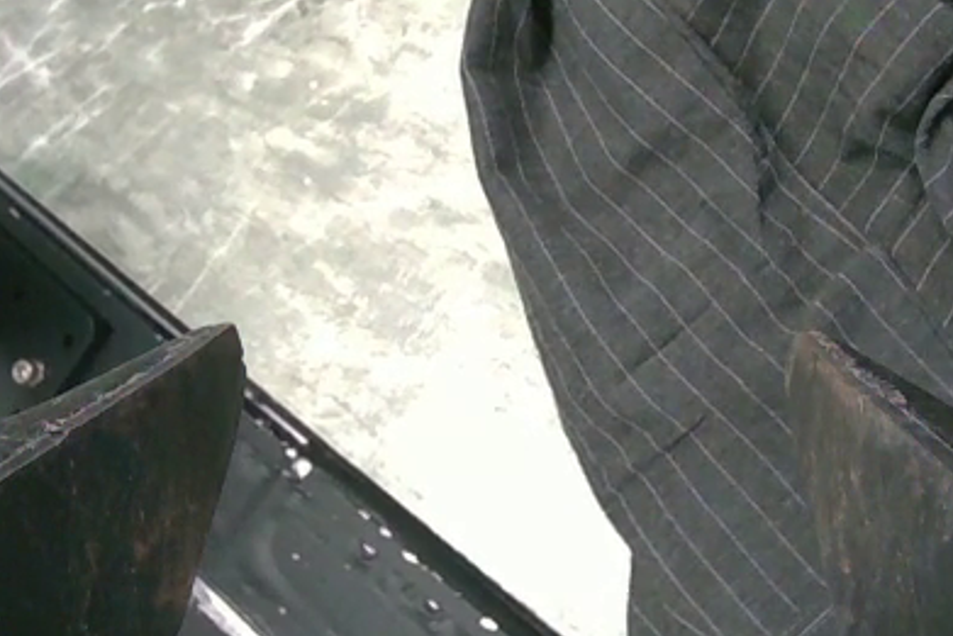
what's the forward distance to the dark cloth located at (x=915, y=71) from the fingertips along the approach axis
Answer in centimeters. -> 13.7
What side-to-side motion aligns the claw with the dark cloth located at (x=915, y=71)? Answer in centimeters. Count left as positive. -> -11.4
